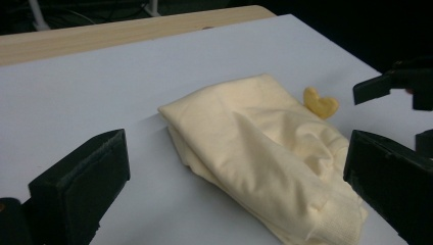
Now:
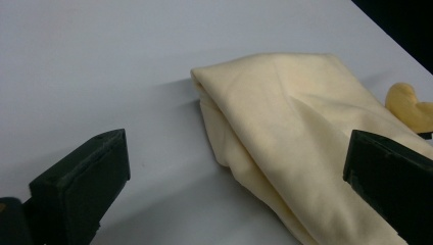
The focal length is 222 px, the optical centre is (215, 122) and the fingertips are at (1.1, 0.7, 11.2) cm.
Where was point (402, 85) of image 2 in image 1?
[309, 88]
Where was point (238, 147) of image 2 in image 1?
[191, 152]
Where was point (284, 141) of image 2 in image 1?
[220, 143]
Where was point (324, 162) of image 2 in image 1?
[248, 154]
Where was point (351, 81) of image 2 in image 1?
[279, 91]
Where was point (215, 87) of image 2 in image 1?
[172, 117]
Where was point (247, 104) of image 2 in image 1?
[194, 124]
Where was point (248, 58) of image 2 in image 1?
[196, 92]
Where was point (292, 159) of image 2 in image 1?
[224, 154]
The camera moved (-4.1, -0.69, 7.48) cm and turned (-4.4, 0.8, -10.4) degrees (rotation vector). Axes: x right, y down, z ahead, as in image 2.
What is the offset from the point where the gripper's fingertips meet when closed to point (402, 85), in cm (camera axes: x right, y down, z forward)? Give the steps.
In image 1: (309, 88)
Lens distortion: small
Corrected for the turn = (309, 88) rotated by (4.4, -0.8, 10.4) degrees = (313, 88)
Parallax in x = 313 - 402 = -89 px
Pixels from centre = 313 - 215 = 98 px
Depth = (focal length * move right - pixels from centre * move ahead) / parallax = (222 * (-4.1) - 98 * 7.48) / (-89) = (-910.2 - 733.04) / (-89) = -1643.24 / (-89) = 18.5 cm
Right of the camera: about 15.8 cm
Down from the camera: about -3.1 cm
Offset = (right, down, depth) - fingertips = (15.8, -3.1, 18.5) - (1.1, 0.7, 11.2) = (14.7, -3.8, 7.3) cm
Between the fingers? no
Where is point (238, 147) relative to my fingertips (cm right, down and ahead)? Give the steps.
In image 1: (191, 152)
Lens distortion: small
Corrected for the turn = (191, 152) rotated by (4.4, -0.8, 10.4) degrees = (185, 130)
Parallax in x = 185 - 238 = -53 px
Pixels from centre = 185 - 215 = -30 px
Depth = (focal length * move right - pixels from centre * move ahead) / parallax = (222 * (-4.1) - (-30) * 7.48) / (-53) = (-910.2 - (-224.4)) / (-53) = -685.8 / (-53) = 12.9 cm
Right of the camera = (x - centre x) * depth / focal length = (238 - 215) * 12.9 / 222 = 1.3 cm
Down from the camera = (y - centre y) * depth / focal length = (147 - 122) * 12.9 / 222 = 1.5 cm
Offset = (right, down, depth) - fingertips = (1.3, 1.5, 12.9) - (1.1, 0.7, 11.2) = (0.2, 0.8, 1.7) cm
Between the fingers? maybe
